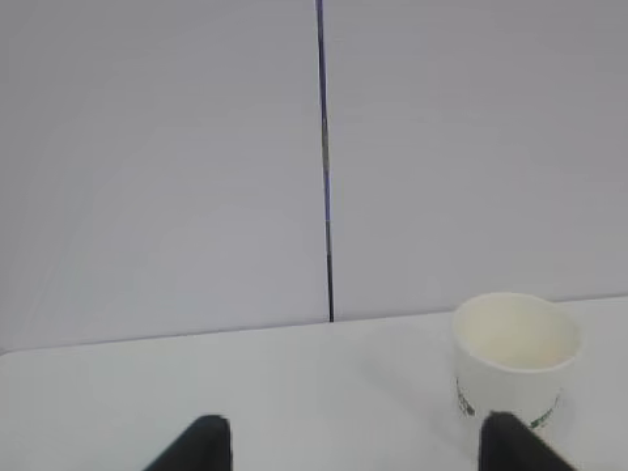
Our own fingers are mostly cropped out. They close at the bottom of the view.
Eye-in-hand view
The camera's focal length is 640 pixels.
Could you work out how far sideways the hand has to go to line up with the paper cup at <517, 340>? Answer in a sentence.
The arm's lateral step to align the jaws with the paper cup at <517, 340> is 12.9 cm to the right.

Compute the distance along the gripper's forward axis from the finger tips to the paper cup at <517, 340>. Answer in a sentence.
Depth-wise, along the approach, the paper cup at <517, 340> lies in front of the fingers by 36.5 cm.

